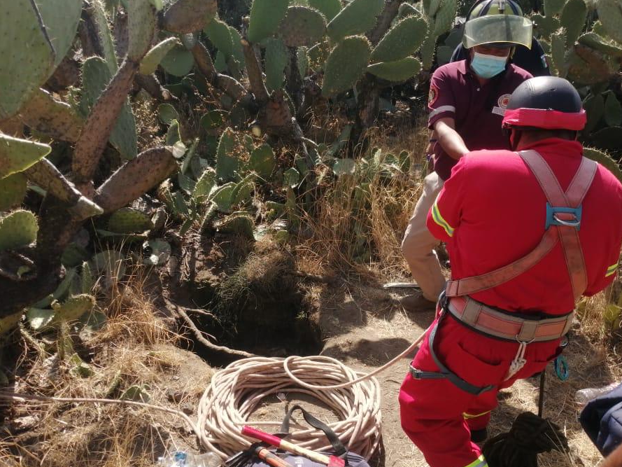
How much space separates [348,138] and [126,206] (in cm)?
211

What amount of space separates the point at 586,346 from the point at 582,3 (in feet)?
10.7

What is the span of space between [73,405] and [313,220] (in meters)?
2.24

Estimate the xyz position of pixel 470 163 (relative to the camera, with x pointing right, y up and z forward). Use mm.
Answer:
(497, 218, 1731)

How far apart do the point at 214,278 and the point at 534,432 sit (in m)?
2.36

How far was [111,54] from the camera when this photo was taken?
325 cm

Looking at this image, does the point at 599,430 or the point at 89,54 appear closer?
the point at 599,430

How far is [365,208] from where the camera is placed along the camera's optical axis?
4243 millimetres

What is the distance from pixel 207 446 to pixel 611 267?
68.8 inches

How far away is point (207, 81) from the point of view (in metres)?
4.95

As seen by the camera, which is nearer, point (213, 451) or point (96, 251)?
point (213, 451)

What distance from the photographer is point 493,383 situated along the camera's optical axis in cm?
189

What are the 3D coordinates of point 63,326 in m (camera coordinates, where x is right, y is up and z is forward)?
(-1.24, -0.47, 2.71)

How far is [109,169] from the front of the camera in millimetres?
3845

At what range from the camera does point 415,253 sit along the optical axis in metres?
3.35

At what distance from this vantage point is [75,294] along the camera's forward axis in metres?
3.02

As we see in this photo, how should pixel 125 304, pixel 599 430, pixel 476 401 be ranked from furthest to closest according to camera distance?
pixel 125 304 > pixel 476 401 > pixel 599 430

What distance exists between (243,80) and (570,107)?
3986 mm

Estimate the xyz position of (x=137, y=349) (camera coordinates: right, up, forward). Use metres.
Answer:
(-0.94, -0.63, 2.93)

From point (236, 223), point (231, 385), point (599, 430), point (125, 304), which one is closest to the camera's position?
point (599, 430)

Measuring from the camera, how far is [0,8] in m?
1.85

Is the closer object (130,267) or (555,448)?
(555,448)

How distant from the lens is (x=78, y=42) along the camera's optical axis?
460 centimetres
